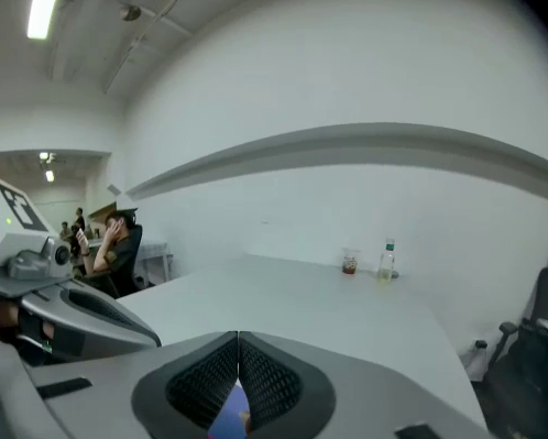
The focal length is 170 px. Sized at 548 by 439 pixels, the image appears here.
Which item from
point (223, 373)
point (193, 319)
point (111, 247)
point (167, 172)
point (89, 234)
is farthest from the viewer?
point (89, 234)

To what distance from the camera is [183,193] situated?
4.709 feet

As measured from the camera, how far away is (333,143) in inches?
35.98

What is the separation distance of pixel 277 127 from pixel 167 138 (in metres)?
1.088

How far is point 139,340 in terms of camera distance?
69mm

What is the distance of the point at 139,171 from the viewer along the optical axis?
1570mm

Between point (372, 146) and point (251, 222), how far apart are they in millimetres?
838

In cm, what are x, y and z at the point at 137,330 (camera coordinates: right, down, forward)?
(-9.6, 7.8, 7.7)

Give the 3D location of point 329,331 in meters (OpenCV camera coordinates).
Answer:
(0.147, 0.264, 0.351)

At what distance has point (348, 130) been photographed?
2.642ft

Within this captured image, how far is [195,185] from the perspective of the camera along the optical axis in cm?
136.3

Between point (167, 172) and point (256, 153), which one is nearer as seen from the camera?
point (256, 153)

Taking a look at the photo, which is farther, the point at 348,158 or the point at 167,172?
the point at 167,172

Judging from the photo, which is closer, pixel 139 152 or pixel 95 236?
pixel 139 152

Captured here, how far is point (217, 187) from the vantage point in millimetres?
1253

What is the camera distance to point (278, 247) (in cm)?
105.5

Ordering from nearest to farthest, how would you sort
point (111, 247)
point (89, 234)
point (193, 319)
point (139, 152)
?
point (193, 319) → point (111, 247) → point (139, 152) → point (89, 234)

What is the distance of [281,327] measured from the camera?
1.191 feet

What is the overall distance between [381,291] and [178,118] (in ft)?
5.947

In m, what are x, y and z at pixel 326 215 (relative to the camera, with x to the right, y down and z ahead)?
(0.289, -0.028, 0.939)

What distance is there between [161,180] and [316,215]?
1646 millimetres

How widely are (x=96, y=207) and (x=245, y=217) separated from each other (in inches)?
181.52

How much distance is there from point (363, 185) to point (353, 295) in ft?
1.850
